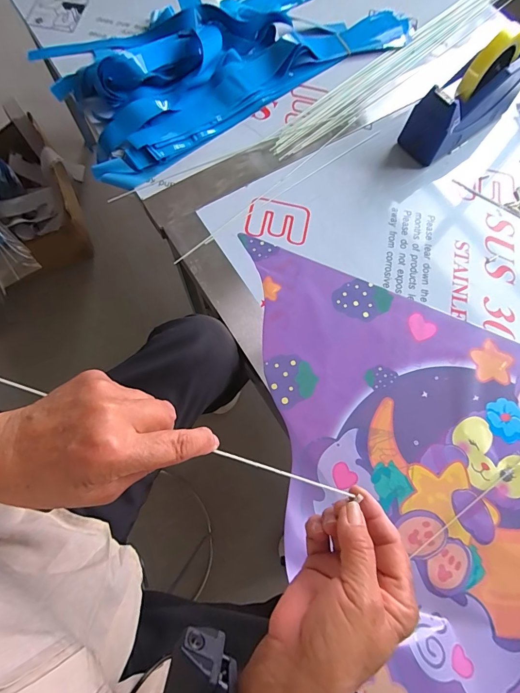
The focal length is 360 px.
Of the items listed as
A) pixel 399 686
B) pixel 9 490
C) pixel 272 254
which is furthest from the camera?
pixel 272 254

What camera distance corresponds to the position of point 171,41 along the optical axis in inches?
24.87

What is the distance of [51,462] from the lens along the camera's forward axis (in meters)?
0.186

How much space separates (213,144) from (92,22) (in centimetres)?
37.1

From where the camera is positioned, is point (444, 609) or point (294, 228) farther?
point (294, 228)

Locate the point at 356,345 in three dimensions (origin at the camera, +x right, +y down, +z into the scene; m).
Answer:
(0.133, 0.000, 0.488)

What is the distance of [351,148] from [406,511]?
556 millimetres

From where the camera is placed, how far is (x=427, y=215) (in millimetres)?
558

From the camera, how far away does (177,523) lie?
33.78 inches

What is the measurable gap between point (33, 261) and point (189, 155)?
1.592 feet

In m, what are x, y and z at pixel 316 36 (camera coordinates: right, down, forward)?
(0.102, -0.559, 0.662)

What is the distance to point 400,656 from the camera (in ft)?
1.176

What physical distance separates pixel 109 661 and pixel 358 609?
0.722 ft

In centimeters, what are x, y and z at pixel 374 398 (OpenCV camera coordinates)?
(15.0, 7.0, 46.6)

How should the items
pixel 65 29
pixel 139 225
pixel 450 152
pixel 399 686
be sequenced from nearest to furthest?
pixel 399 686
pixel 450 152
pixel 65 29
pixel 139 225

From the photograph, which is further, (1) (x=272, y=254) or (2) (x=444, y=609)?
(1) (x=272, y=254)

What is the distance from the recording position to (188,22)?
2.072ft

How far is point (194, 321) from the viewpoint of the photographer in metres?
0.463

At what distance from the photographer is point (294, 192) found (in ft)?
1.852

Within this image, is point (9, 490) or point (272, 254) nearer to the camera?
point (9, 490)

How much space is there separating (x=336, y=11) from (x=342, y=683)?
99.1cm

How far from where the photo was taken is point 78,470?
0.185 metres

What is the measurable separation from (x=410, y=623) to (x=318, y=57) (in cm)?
79.3
